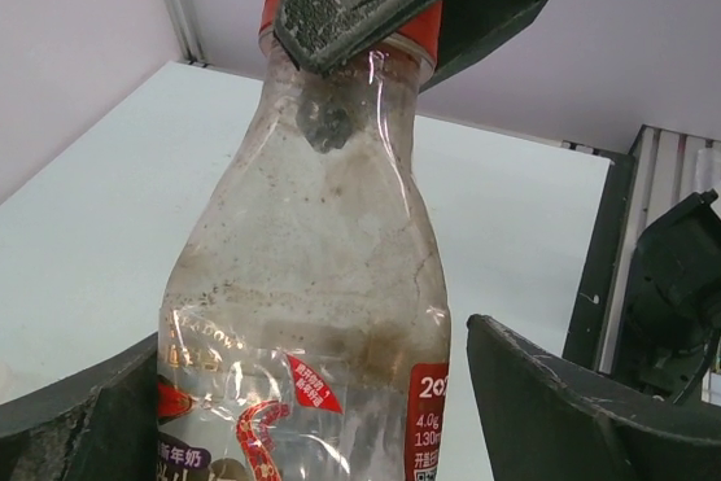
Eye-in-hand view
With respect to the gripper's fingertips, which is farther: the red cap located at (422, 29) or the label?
red cap
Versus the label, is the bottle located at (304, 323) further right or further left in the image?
left
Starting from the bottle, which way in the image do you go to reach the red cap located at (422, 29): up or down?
up
